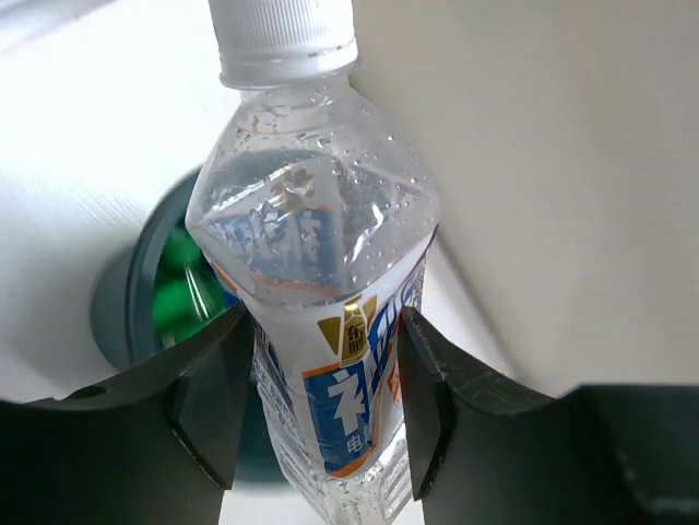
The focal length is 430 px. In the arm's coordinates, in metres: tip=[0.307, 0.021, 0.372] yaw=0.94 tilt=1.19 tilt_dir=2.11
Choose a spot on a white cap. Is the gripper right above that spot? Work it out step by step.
White cap: at (275, 43)
Where the gripper would land: (73, 322)
Error right in the picture: about -0.044 m (as if seen from straight overhead; perspective puts the point's pixel right of the landing spot)
Error up in the picture: about 0.067 m
Picture right, in the arm's axes = (cos(yaw), sin(yaw)) = (cos(0.94), sin(0.94)) = (0.590, 0.808)
Picture up, in the arm's axes = (-sin(yaw), cos(yaw)) = (-0.808, 0.590)
Move = error right * picture right + error up * picture up = -0.044 * (0.590, 0.808) + 0.067 * (-0.808, 0.590) = (-0.080, 0.004) m
Goal = tip + move = (0.307, 0.021) + (-0.080, 0.004) = (0.227, 0.025) m
Length of the move = sqrt((-0.080)^2 + 0.004^2) = 0.080 m
Lined up (within 0.02 m)? 0.080 >= 0.02, so no
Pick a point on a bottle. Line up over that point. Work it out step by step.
Bottle: at (314, 208)
Where the gripper would land: (73, 322)
Error right in the picture: about -0.030 m (as if seen from straight overhead; perspective puts the point's pixel right of the landing spot)
Error up in the picture: about 0.026 m
Picture right, in the arm's axes = (cos(yaw), sin(yaw)) = (cos(0.94), sin(0.94)) = (0.590, 0.808)
Picture up, in the arm's axes = (-sin(yaw), cos(yaw)) = (-0.808, 0.590)
Move = error right * picture right + error up * picture up = -0.030 * (0.590, 0.808) + 0.026 * (-0.808, 0.590) = (-0.039, -0.009) m
Goal = tip + move = (0.307, 0.021) + (-0.039, -0.009) = (0.268, 0.012) m
Length of the move = sqrt((-0.039)^2 + (-0.009)^2) = 0.040 m
Lined up to begin with (within 0.02 m)? 0.040 >= 0.02, so no
